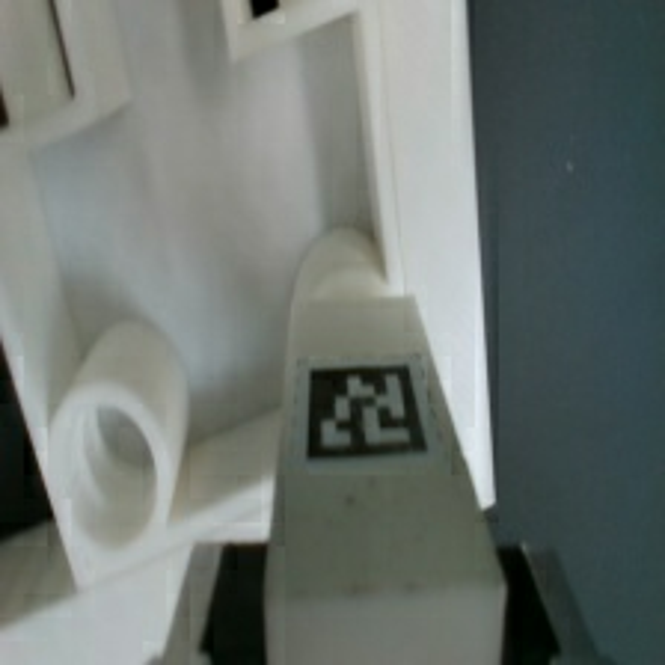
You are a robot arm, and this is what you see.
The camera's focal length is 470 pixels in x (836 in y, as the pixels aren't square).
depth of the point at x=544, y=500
7 in.

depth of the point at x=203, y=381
6 in.

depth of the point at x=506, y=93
6 in.

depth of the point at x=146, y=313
6 in.

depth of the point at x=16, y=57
5 in.

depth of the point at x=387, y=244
5 in.

